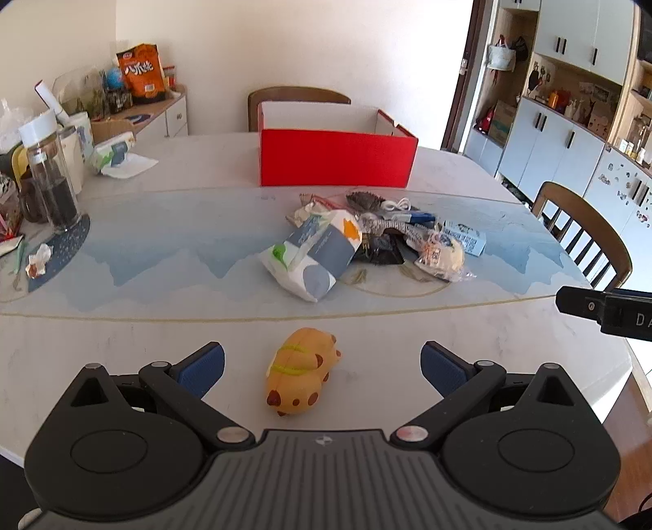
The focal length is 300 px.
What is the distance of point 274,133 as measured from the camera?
44.8 centimetres

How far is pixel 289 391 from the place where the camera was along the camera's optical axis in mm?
218

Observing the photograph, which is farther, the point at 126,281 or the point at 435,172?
the point at 435,172

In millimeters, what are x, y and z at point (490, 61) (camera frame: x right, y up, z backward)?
(1684, 2102, -2172)

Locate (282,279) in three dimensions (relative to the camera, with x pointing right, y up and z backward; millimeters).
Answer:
(-44, -9, -328)

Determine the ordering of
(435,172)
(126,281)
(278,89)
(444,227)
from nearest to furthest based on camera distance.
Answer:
(126,281)
(444,227)
(435,172)
(278,89)

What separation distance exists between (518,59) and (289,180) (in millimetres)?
3229

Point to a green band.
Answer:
(301, 371)

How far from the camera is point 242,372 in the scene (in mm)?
263

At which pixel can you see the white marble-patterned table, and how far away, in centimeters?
[122, 351], 25.5 centimeters

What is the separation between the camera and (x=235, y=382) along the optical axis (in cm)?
25.5

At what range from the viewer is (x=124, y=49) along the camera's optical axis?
86.1 centimetres

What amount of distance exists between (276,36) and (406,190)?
1008 millimetres

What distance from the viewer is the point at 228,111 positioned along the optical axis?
1.208 meters

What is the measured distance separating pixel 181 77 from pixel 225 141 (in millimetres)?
758

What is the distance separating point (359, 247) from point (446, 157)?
1.898 ft

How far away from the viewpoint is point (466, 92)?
2643 millimetres

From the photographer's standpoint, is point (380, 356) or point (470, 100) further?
point (470, 100)

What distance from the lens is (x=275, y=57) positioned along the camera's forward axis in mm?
1069
